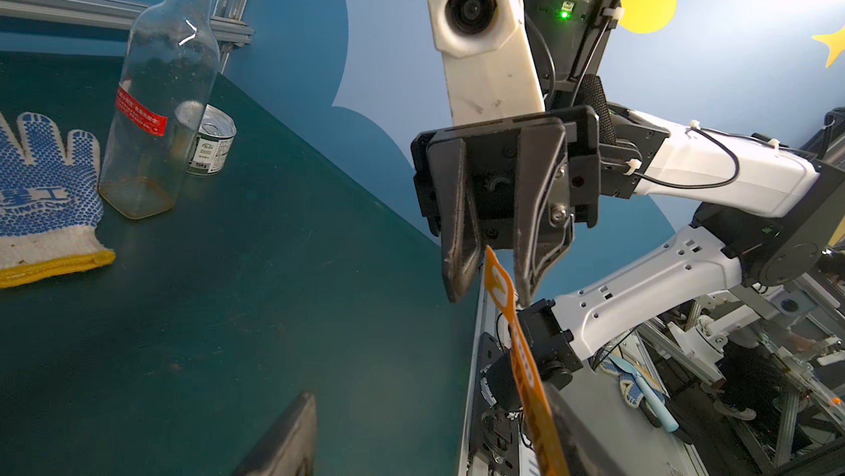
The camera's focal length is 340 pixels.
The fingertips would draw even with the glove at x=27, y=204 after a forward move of 196 mm.
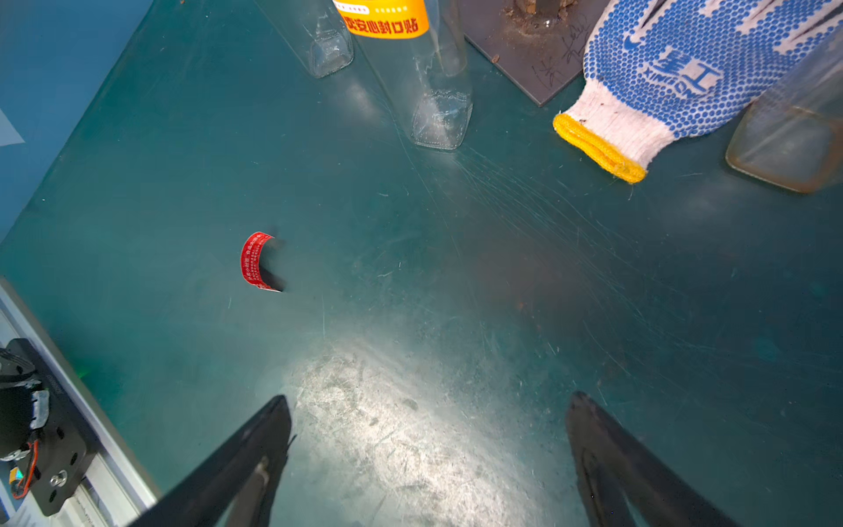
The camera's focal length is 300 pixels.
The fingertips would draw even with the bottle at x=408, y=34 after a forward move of 142 mm.
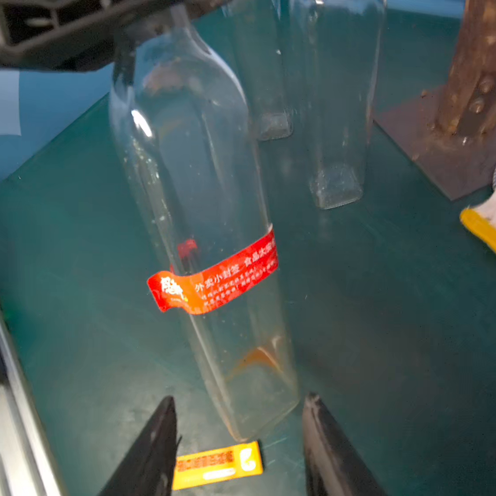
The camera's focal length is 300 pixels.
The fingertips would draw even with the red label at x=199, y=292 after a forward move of 57 mm.
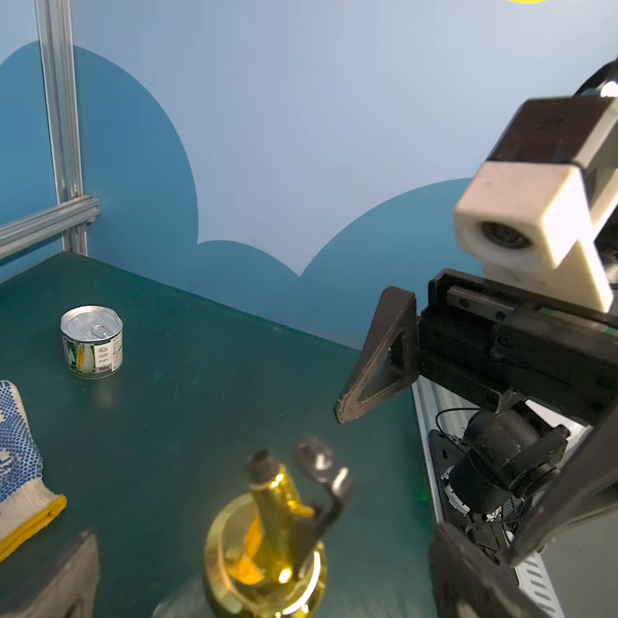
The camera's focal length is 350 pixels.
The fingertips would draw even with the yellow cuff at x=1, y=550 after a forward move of 118 mm.
